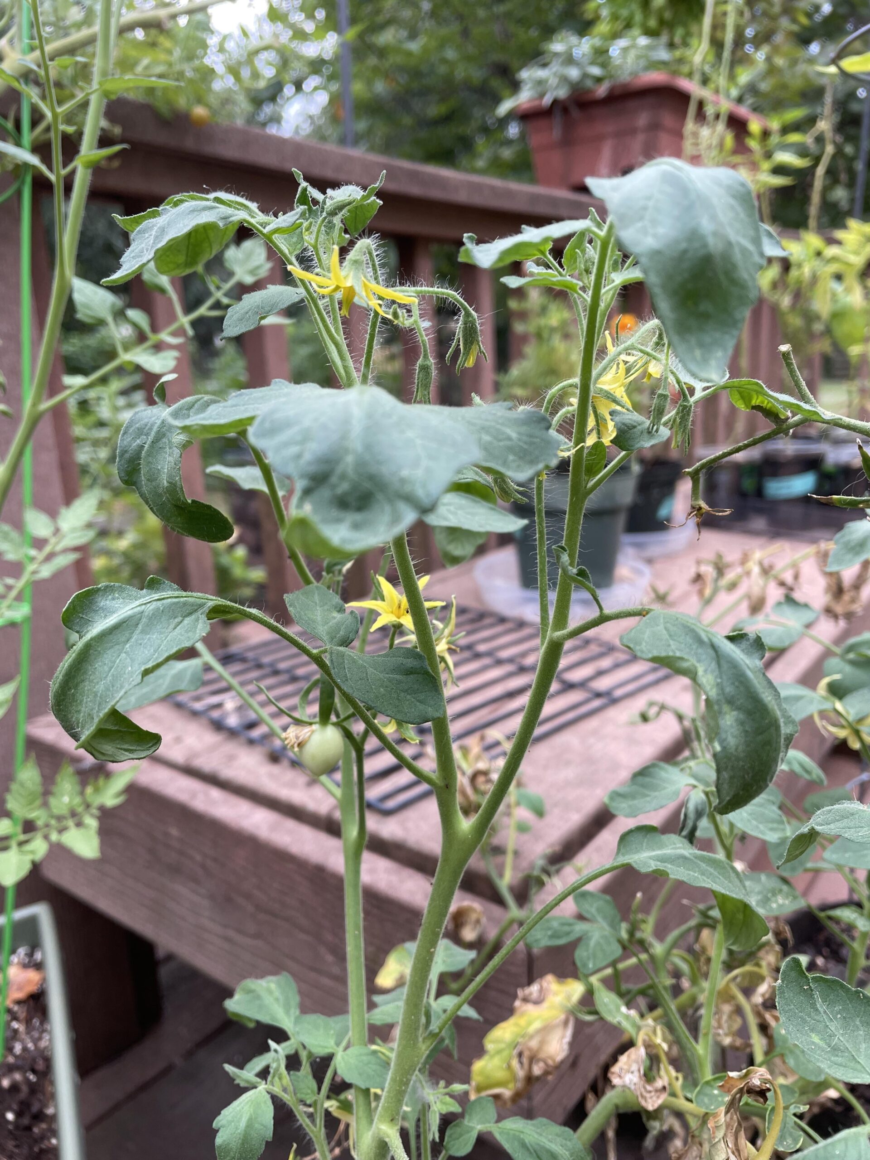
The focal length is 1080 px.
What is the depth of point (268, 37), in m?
0.894
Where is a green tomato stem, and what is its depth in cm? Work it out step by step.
Pixel: (354, 921)
Edge pixels: (347, 744), (361, 1137)
Apparent size = sqrt((361 - 347)**2 + (1137 - 744)**2) = 393 px
True size ~ 18.5 cm
Depth = focal length * true size / apparent size = 1080 * 18.5 / 393 = 50.8 cm
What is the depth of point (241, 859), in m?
0.712
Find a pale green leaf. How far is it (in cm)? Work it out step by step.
Pixel: (388, 465)
Edge pixels: (272, 465), (559, 442)
Apparent size = sqrt((559 - 272)**2 + (465 - 442)**2) = 288 px
True size ~ 9.2 cm
Depth = focal length * true size / apparent size = 1080 * 9.2 / 288 = 34.5 cm
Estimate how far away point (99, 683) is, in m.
0.400
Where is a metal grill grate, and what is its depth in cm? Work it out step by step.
Pixel: (470, 699)
Edge pixels: (177, 703), (665, 675)
Apparent size = sqrt((665 - 177)**2 + (703 - 675)**2) = 489 px
True size ~ 40.1 cm
Depth = focal length * true size / apparent size = 1080 * 40.1 / 489 = 88.6 cm
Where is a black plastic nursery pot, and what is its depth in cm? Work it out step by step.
Pixel: (593, 531)
Edge pixels: (520, 571), (636, 485)
Apparent size = sqrt((636 - 520)**2 + (571 - 485)**2) = 144 px
True size ~ 14.4 cm
Depth = focal length * true size / apparent size = 1080 * 14.4 / 144 = 108.0 cm
